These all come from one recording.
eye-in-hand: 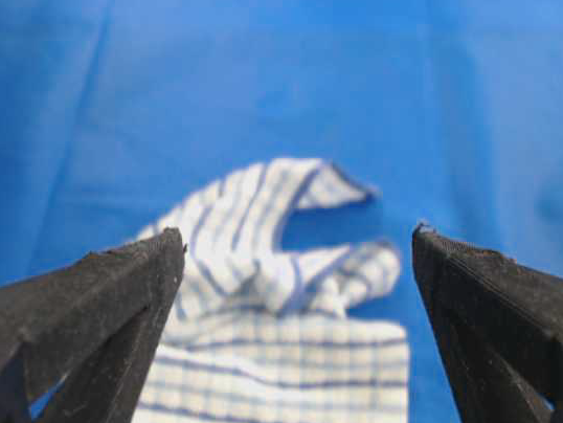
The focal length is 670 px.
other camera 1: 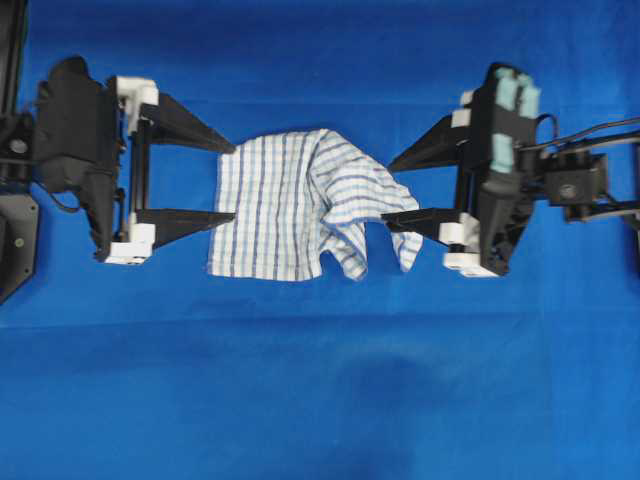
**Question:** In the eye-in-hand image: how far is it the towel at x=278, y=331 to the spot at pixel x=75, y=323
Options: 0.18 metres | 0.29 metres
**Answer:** 0.29 metres

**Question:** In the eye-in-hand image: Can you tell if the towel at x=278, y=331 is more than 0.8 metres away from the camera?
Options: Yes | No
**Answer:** No

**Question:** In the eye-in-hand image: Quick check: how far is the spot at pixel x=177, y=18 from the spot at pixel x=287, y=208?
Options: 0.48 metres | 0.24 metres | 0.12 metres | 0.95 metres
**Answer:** 0.24 metres

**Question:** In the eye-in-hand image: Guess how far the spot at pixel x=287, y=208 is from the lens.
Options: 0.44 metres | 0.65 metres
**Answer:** 0.44 metres

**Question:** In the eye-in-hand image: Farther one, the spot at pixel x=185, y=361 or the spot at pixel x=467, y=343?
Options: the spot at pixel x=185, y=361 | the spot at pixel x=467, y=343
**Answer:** the spot at pixel x=185, y=361

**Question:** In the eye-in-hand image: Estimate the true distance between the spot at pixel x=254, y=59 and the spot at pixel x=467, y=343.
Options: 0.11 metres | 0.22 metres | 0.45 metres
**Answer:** 0.45 metres

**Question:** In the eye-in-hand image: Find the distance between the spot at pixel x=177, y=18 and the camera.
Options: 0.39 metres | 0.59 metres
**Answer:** 0.59 metres

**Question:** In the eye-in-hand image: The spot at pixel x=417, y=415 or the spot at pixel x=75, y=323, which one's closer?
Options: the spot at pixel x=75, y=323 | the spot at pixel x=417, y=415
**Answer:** the spot at pixel x=75, y=323

